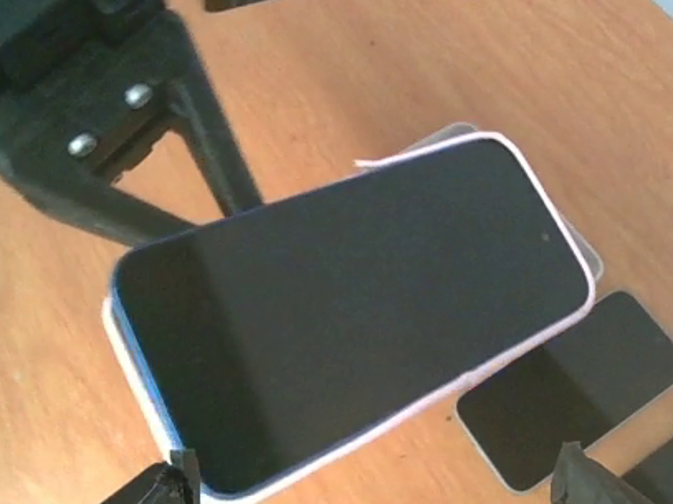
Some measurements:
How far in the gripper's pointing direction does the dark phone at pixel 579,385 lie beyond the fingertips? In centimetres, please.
26.7
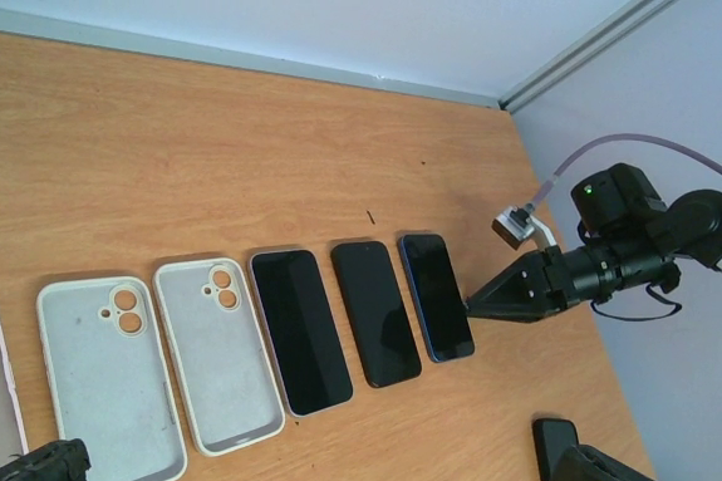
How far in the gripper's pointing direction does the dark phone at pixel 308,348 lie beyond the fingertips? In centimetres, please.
29.9
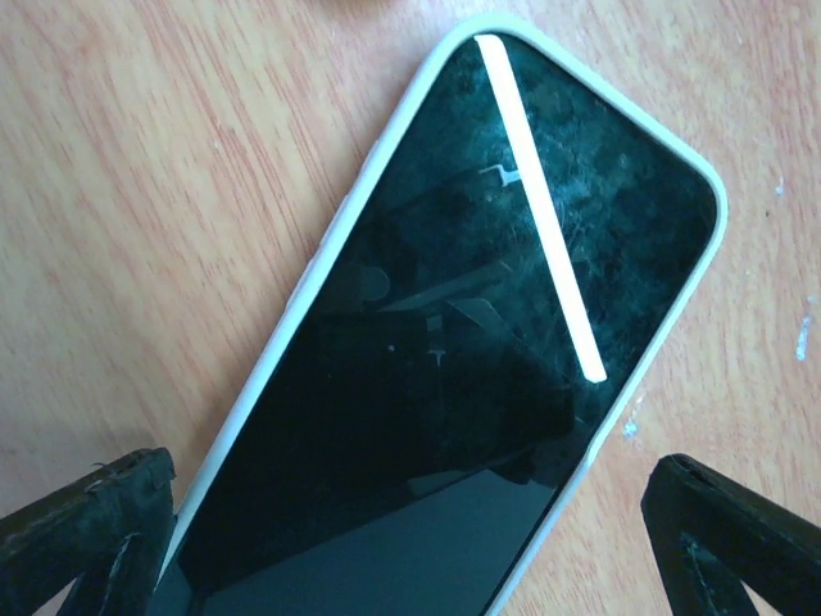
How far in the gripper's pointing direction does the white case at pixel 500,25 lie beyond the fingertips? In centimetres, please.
4.0
